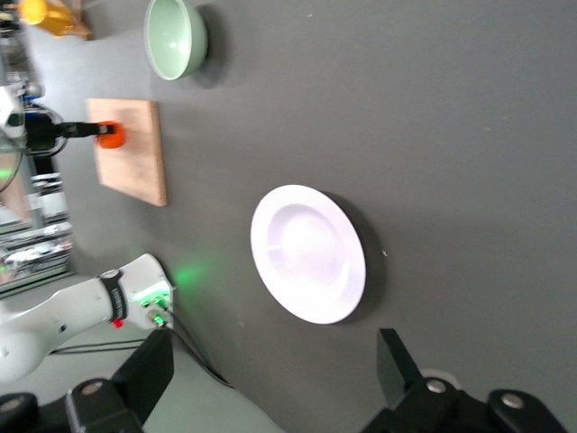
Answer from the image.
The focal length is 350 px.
Can you tell me which is farther away, the point at [330, 118] or the point at [555, 261]? The point at [330, 118].
Tell me which of the point at [223, 210] and the point at [379, 199] is more distant from the lens. The point at [223, 210].
Range to the point at [101, 65]? 86.2cm.
what is distance of the point at [377, 212] to the camera 46.5cm.
does the camera sit more than 100cm from the point at [242, 144]
Reply YES or NO. NO.
How much distance lies between the point at [223, 210] and the point at [242, 144], point to point? 14.7cm.
